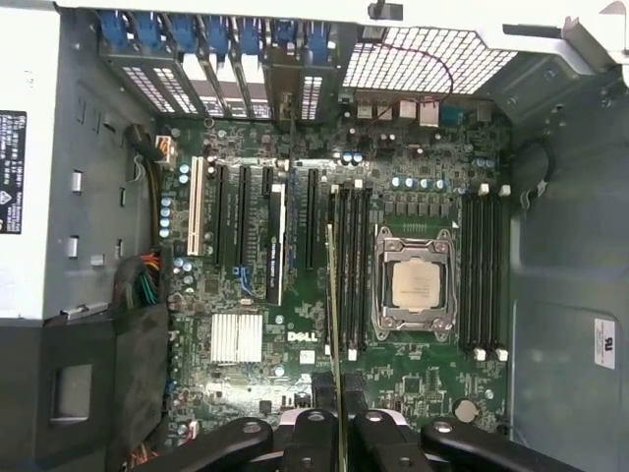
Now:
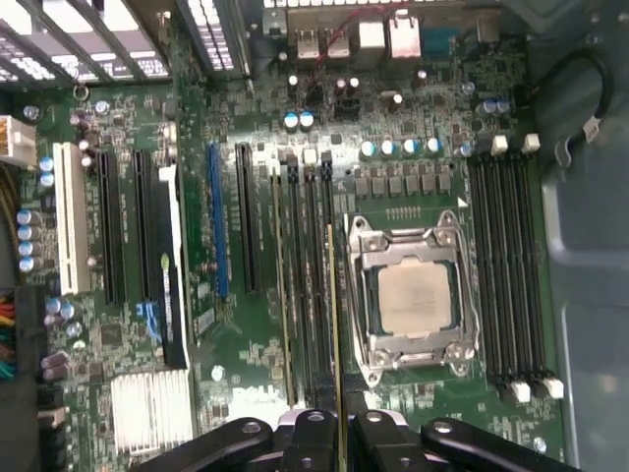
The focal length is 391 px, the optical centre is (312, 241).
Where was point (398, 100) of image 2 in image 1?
[420, 152]
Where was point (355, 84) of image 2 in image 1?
[392, 138]
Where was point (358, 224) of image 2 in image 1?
[383, 232]
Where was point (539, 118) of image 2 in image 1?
[514, 174]
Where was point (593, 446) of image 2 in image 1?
[522, 395]
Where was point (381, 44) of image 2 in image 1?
[413, 116]
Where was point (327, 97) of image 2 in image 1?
[372, 144]
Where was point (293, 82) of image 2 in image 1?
[352, 132]
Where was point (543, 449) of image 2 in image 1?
[490, 397]
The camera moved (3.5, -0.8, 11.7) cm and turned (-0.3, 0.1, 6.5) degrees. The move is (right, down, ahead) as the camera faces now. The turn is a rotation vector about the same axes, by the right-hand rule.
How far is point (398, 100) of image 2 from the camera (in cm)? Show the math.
In image 1: (420, 152)
Lens distortion: small
With the camera's turn undone = (420, 152) rotated by (0.3, -0.1, -6.5) degrees = (409, 138)
Disparity in y = 138 - 100 = 38 px
Pixels from centre = 138 - 241 = -103 px
Depth = (focal length × move down - pixels from centre × move ahead) / disparity = (391 × (-0.8) - (-103) × 11.7) / 38 = (-312.8 - (-1205.1)) / 38 = 892.3 / 38 = 23.5 cm
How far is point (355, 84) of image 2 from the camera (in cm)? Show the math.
In image 1: (392, 138)
Lens distortion: small
With the camera's turn undone = (392, 138) rotated by (0.3, -0.1, -6.5) degrees = (379, 127)
Disparity in y = 127 - 84 = 43 px
Pixels from centre = 127 - 241 = -114 px
Depth = (focal length × move down - pixels from centre × move ahead) / disparity = (391 × (-0.8) - (-114) × 11.7) / 43 = (-312.8 - (-1333.8)) / 43 = 1021 / 43 = 23.7 cm
